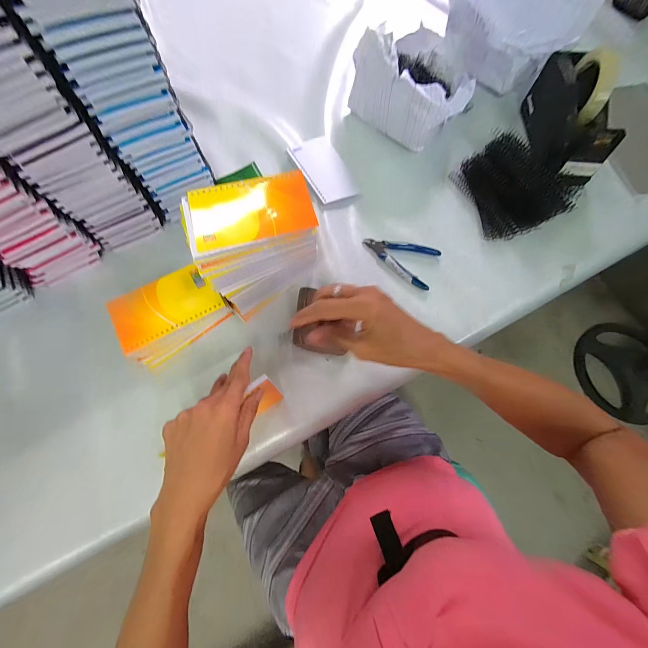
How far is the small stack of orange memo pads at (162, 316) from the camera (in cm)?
38.8
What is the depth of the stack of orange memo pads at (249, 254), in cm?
37.5
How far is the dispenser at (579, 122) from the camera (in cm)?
47.3
